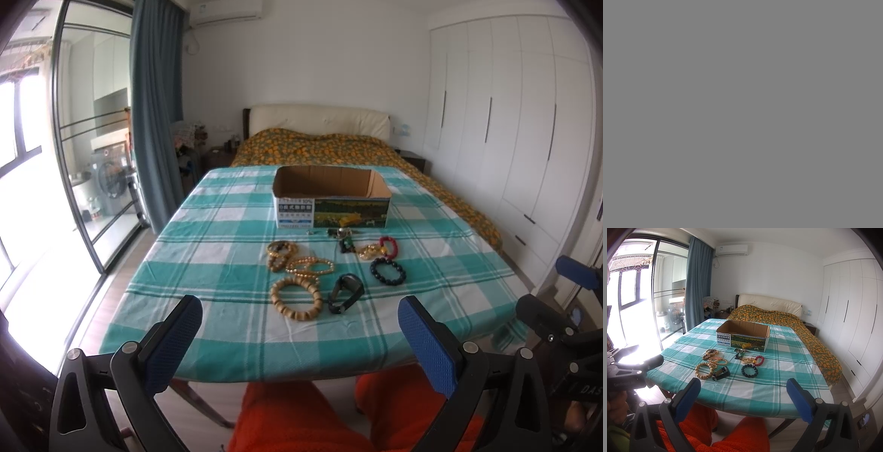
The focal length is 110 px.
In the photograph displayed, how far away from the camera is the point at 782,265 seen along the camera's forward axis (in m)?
2.020

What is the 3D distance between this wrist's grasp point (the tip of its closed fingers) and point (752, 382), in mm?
270

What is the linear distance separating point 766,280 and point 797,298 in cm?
96.5

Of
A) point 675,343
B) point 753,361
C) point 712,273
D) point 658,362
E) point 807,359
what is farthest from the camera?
point 712,273

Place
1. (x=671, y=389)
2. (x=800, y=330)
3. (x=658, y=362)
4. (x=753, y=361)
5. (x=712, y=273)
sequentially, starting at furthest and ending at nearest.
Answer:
1. (x=712, y=273)
2. (x=800, y=330)
3. (x=753, y=361)
4. (x=671, y=389)
5. (x=658, y=362)

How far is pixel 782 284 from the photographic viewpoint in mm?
2277

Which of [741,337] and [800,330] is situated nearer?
[741,337]

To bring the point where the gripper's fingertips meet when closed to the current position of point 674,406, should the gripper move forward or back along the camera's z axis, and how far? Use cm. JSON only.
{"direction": "back", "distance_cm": 6.3}

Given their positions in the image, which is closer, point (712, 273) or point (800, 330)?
point (800, 330)

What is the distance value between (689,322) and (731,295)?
54.75 inches

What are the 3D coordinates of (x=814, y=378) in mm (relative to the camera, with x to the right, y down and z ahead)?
(323, 143, 390)

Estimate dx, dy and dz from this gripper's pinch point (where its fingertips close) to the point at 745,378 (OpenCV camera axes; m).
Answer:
(0.008, 0.084, 0.269)

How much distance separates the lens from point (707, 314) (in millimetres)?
2422

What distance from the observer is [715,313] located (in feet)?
8.928

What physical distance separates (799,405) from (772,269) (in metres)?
2.994

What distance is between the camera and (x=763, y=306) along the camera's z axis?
2.454 m

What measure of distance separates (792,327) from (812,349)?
0.897m

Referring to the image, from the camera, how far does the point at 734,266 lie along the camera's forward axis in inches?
87.45

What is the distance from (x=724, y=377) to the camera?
0.391 metres

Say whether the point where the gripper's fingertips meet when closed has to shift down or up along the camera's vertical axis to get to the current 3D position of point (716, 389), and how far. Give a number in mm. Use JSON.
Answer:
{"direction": "down", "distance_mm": 109}

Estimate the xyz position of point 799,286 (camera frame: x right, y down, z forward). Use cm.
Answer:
(150.6, -162.9, 218.4)

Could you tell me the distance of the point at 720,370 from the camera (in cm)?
40.0

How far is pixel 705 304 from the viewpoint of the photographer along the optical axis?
229.2 centimetres

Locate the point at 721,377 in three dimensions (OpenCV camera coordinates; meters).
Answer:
(-0.077, 0.107, 0.368)

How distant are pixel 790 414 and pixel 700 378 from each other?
350 millimetres

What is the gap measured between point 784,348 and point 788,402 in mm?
388

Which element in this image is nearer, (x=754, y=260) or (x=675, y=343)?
(x=675, y=343)
